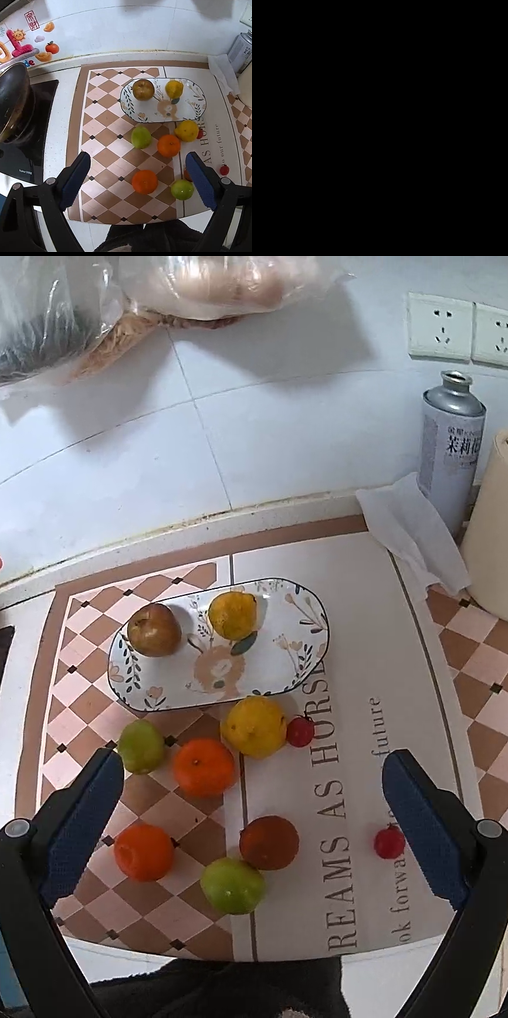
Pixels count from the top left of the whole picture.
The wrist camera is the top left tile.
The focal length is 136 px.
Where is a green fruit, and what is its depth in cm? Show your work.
Location: (141, 137)
Edge pixels: (135, 127), (146, 147)
Size in the image = sqrt((146 - 135)**2 + (147 - 127)**2) = 23 px
Actual size ~ 5.9 cm
Distance = focal length * actual size / size in the image = 136 * 5.9 / 23 = 34.9 cm
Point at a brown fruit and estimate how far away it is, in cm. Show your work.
Location: (143, 89)
Edge pixels: (132, 91), (154, 88)
Size in the image = sqrt((154 - 132)**2 + (91 - 88)**2) = 22 px
Actual size ~ 6.4 cm
Distance = focal length * actual size / size in the image = 136 * 6.4 / 22 = 39.6 cm
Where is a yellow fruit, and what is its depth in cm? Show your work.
Location: (187, 130)
Edge pixels: (180, 140), (195, 121)
Size in the image = sqrt((195 - 180)**2 + (140 - 121)**2) = 24 px
Actual size ~ 6.2 cm
Distance = focal length * actual size / size in the image = 136 * 6.2 / 24 = 35.1 cm
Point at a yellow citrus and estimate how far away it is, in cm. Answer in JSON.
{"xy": [174, 88], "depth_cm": 39.0}
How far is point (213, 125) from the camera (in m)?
0.403
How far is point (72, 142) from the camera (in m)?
0.373
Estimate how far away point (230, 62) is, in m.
0.434
